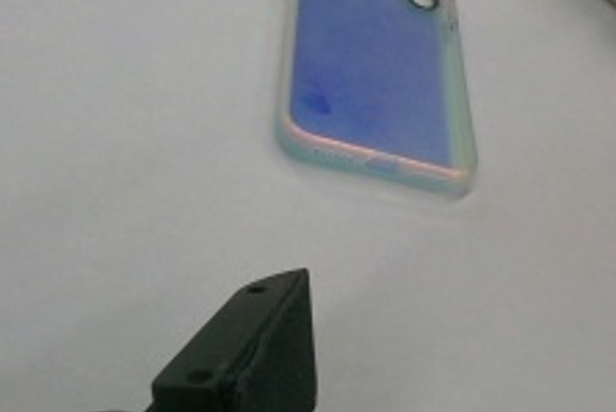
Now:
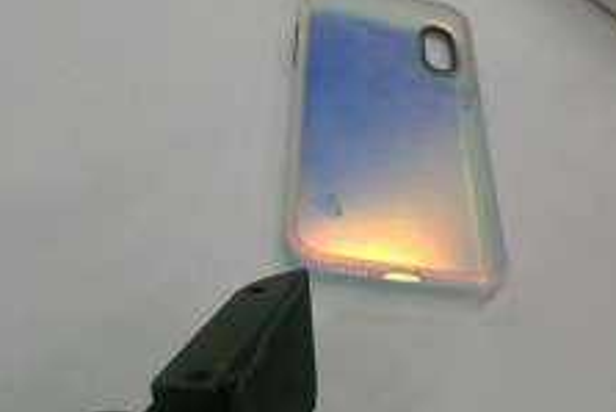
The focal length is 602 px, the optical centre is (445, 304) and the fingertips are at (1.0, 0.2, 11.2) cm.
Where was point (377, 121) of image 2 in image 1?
[364, 43]
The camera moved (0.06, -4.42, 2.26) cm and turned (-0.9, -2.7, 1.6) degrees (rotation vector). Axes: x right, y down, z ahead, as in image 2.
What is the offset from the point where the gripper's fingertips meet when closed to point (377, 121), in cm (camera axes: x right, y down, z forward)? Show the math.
Same point in image 1: (364, 43)
Lens distortion: small
Without the rotation = (364, 43) rotated by (0.9, 2.7, -1.6) degrees = (385, 35)
Shift in y = 35 - 121 = -86 px
Pixels from centre = 35 - 304 = -269 px
Depth = (focal length * move down - pixels from centre * move ahead) / shift = (602 * (-4.42) - (-269) * 2.26) / (-86) = (-2660.84 - (-607.94)) / (-86) = -2052.9 / (-86) = 23.9 cm
Right of the camera = (x - centre x) * depth / focal length = (377 - 445) * 23.9 / 602 = -2.7 cm
Down from the camera = (y - centre y) * depth / focal length = (121 - 304) * 23.9 / 602 = -7.3 cm
From the fingertips = (right, down, depth) - fingertips = (-2.7, -7.3, 23.9) - (1.0, 0.2, 11.2) = (-3.7, -7.5, 12.7) cm
Between the fingers? no
